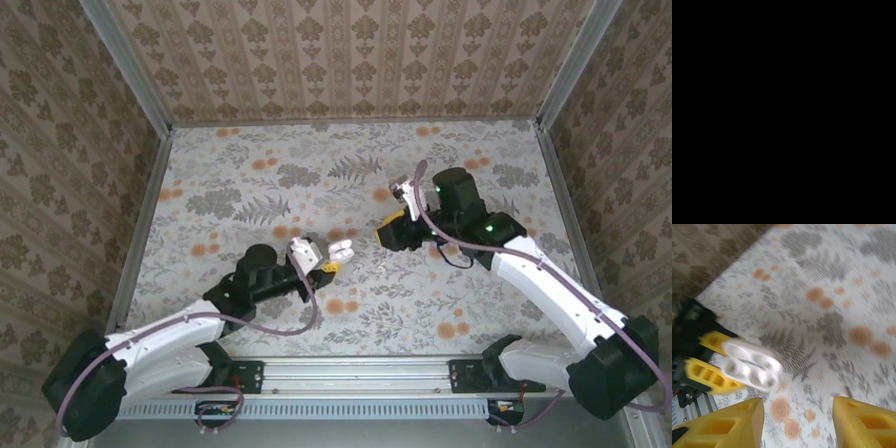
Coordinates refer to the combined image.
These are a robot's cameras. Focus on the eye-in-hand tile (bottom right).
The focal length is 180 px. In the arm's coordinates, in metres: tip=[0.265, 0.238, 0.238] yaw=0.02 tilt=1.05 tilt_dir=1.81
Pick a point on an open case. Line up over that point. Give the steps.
Open case: pixel (752, 366)
Going straight down, the gripper lands at: (850, 434)
Offset right in the image: about -0.064 m
Offset up in the image: about 0.050 m
Image right, in the arm's axes = (cos(yaw), sin(yaw)) = (cos(0.02), sin(0.02)) = (1.000, 0.020)
Image up, in the arm's axes = (-sin(yaw), cos(yaw)) = (-0.020, 1.000)
Move = offset right * image right + offset up * image up = -0.064 * (1.000, 0.020) + 0.050 * (-0.020, 1.000) = (-0.065, 0.049) m
Target = tip + move = (0.265, 0.238) + (-0.065, 0.049) = (0.200, 0.287) m
Length of the move = sqrt((-0.065)^2 + 0.049^2) = 0.081 m
Lined up to begin with (within 0.02 m)? 0.081 >= 0.02, so no
